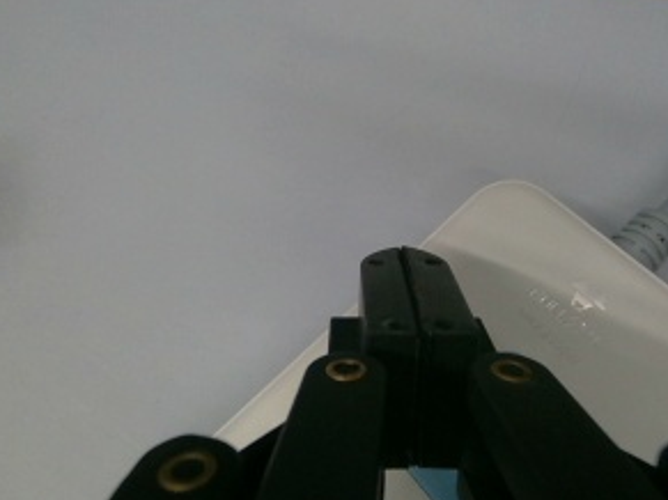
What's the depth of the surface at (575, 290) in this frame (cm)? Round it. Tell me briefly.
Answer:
Roughly 11 centimeters.
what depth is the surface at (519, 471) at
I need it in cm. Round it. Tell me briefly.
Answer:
Looks like 5 centimeters.
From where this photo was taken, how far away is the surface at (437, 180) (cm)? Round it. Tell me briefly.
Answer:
It's 16 centimeters away.
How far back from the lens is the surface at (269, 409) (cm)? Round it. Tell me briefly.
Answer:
It's 10 centimeters away.
